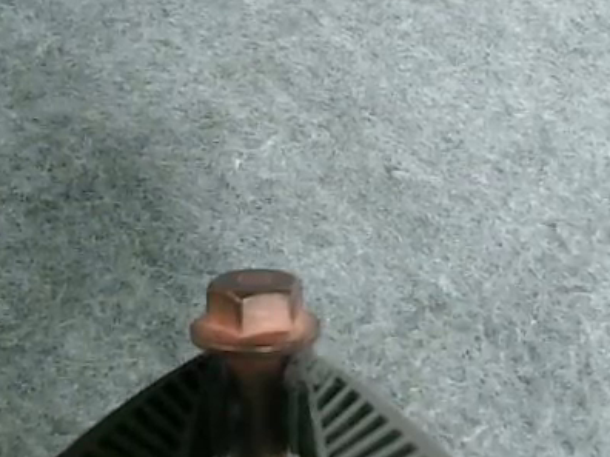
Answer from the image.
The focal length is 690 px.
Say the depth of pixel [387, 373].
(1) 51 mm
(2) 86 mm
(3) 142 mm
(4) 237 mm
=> 4
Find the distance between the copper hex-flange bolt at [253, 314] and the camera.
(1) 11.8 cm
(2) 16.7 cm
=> 1
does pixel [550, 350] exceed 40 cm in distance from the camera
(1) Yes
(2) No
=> 2
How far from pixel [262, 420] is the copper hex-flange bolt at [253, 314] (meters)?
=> 0.020 m
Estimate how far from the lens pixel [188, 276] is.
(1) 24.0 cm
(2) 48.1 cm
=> 1
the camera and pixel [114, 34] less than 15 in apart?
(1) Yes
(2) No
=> 1
